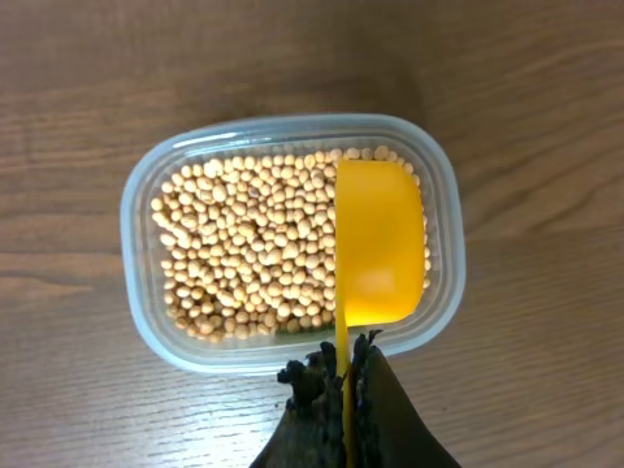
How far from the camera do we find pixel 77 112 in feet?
0.887

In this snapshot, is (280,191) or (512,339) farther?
(512,339)

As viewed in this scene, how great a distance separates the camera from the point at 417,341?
0.198 meters

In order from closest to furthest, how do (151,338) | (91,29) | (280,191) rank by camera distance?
(151,338) < (280,191) < (91,29)

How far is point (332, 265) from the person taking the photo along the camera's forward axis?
0.217 m

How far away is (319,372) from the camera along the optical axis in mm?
90

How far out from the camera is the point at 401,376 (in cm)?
27.4

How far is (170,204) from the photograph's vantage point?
21.4 centimetres

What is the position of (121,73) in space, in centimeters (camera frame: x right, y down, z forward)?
(-11.9, -10.1, 27.0)

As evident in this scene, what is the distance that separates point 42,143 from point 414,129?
0.750ft

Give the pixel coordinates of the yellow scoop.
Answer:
[380, 241]

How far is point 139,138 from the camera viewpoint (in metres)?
0.271

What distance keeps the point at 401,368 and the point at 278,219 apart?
0.134m

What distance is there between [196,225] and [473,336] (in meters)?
0.189

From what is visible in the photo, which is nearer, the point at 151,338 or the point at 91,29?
the point at 151,338

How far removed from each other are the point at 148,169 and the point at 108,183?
3.48 inches

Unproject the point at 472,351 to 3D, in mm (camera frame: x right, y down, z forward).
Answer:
(107, 78, 274)

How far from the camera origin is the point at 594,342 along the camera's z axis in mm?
274
